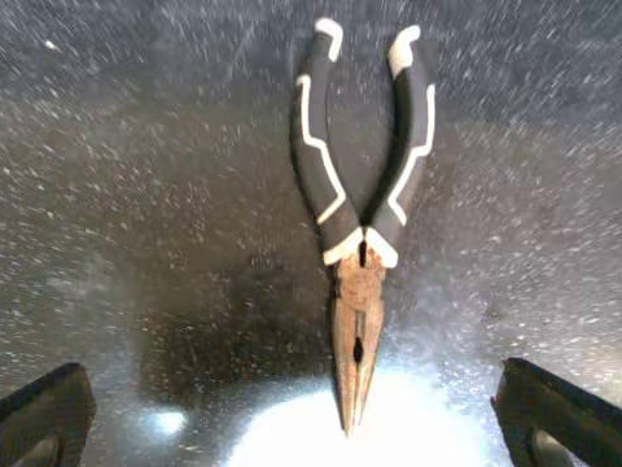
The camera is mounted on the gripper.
Q1. How far is the surface at (541, 263) from me, looking through this camera in centimeters? Return JSON.
A1. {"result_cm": 19.2}

Q2. How far is the surface at (319, 142) from me, looking through this camera in centimeters? Return JSON.
A2. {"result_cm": 16.7}

Q3. How far is the surface at (61, 283) from me, looking through this camera in centimeters? Return JSON.
A3. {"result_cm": 16.0}

Q4. How far is the surface at (110, 326) from me, looking through this camera in centimeters? Return JSON.
A4. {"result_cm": 16.1}

Q5. How far is the surface at (241, 344) from me, looking through this camera in centimeters? Return JSON.
A5. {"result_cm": 16.8}

